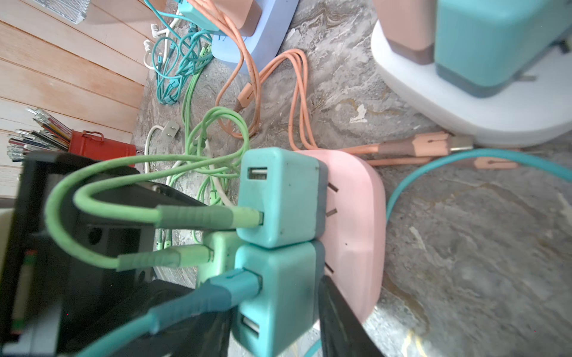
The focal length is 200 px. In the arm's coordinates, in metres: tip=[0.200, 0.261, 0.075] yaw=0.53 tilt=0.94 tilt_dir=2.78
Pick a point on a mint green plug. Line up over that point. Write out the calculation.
Mint green plug: pixel (221, 247)
Where the gripper would land: (270, 288)
Error right in the picture ~ -0.020 m
Error up in the picture ~ 0.017 m
Picture right, in the arm's axes = (cos(yaw), sin(yaw)) = (cos(0.53), sin(0.53)) = (0.863, 0.506)
Picture up, in the arm's axes = (-sin(yaw), cos(yaw)) = (-0.506, 0.863)
Move = error right * picture right + error up * picture up = -0.020 * (0.863, 0.506) + 0.017 * (-0.506, 0.863) = (-0.026, 0.005) m
Goal = tip + move = (0.200, 0.261) + (-0.026, 0.005) = (0.174, 0.266) m
Length of the move = sqrt((-0.026)**2 + 0.005**2) = 0.026 m
Already lined up (within 0.02 m)? 0.026 >= 0.02, so no
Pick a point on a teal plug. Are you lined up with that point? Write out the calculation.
Teal plug: pixel (278, 293)
Where the gripper would land: (270, 288)
Error right in the picture ~ 0.014 m
Error up in the picture ~ 0.004 m
Picture right, in the arm's axes = (cos(yaw), sin(yaw)) = (cos(0.53), sin(0.53)) = (0.863, 0.506)
Picture up, in the arm's axes = (-sin(yaw), cos(yaw)) = (-0.506, 0.863)
Move = error right * picture right + error up * picture up = 0.014 * (0.863, 0.506) + 0.004 * (-0.506, 0.863) = (0.010, 0.011) m
Goal = tip + move = (0.200, 0.261) + (0.010, 0.011) = (0.210, 0.272) m
Length of the move = sqrt(0.010**2 + 0.011**2) = 0.015 m
Lined up (within 0.02 m)? 0.015 < 0.02, so yes
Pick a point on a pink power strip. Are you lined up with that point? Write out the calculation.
Pink power strip: pixel (356, 216)
Where the gripper would land: (270, 288)
Error right in the picture ~ 0.032 m
Error up in the picture ~ 0.031 m
Picture right, in the arm's axes = (cos(yaw), sin(yaw)) = (cos(0.53), sin(0.53)) = (0.863, 0.506)
Picture up, in the arm's axes = (-sin(yaw), cos(yaw)) = (-0.506, 0.863)
Move = error right * picture right + error up * picture up = 0.032 * (0.863, 0.506) + 0.031 * (-0.506, 0.863) = (0.012, 0.043) m
Goal = tip + move = (0.200, 0.261) + (0.012, 0.043) = (0.212, 0.304) m
Length of the move = sqrt(0.012**2 + 0.043**2) = 0.045 m
Lined up (within 0.02 m)? 0.045 >= 0.02, so no
